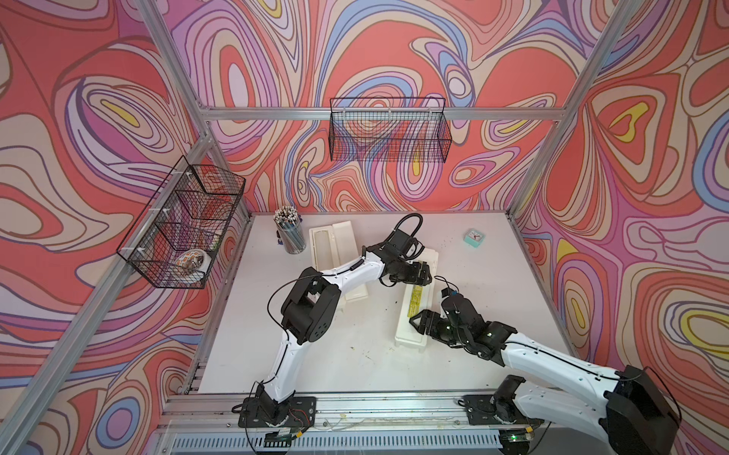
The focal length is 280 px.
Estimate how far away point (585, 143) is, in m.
0.847
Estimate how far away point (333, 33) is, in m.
0.771
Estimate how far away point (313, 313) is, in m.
0.541
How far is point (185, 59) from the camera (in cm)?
79.5
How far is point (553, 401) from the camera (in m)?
0.562
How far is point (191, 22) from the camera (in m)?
0.735
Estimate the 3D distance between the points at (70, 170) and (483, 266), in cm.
116.3
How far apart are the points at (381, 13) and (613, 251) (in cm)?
89.6
